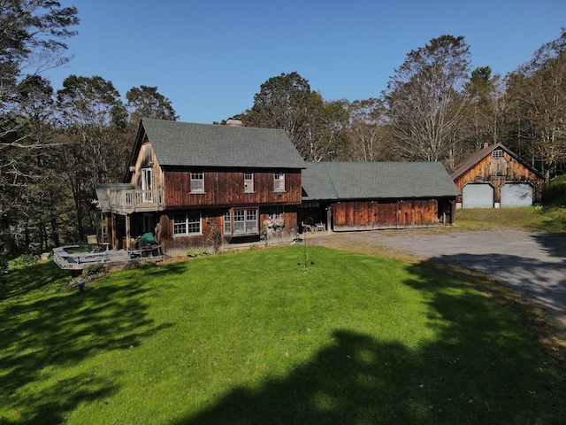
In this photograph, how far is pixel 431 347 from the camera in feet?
28.5

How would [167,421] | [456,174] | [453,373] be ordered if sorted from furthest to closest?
[456,174] → [453,373] → [167,421]

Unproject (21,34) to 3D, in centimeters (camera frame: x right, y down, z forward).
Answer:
(-1403, -957, 1839)

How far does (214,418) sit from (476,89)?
199 feet

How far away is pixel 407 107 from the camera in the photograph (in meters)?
46.4

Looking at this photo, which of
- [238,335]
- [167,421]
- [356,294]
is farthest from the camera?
[356,294]

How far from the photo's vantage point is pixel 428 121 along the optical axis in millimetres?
44125

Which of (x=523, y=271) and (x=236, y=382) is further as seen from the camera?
(x=523, y=271)

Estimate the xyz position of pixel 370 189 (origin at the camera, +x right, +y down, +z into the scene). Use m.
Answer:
(7.85, -2.11, 30.88)

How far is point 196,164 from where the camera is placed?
70.9 feet

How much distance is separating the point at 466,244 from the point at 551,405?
17.6 metres

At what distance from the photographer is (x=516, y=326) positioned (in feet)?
31.8

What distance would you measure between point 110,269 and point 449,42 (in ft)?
141

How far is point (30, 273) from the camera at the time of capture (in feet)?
72.7

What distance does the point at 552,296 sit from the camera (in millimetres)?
12047

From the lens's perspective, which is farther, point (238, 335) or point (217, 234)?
point (217, 234)

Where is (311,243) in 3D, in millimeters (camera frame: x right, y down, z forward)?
(2106, 2236, 25094)

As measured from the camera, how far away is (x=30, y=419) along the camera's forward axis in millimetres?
6672

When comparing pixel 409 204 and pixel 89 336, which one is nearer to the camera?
pixel 89 336

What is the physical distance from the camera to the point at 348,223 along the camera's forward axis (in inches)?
1182

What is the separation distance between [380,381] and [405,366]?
0.91 meters

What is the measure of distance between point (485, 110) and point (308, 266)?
2028 inches

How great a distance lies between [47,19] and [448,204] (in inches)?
1331
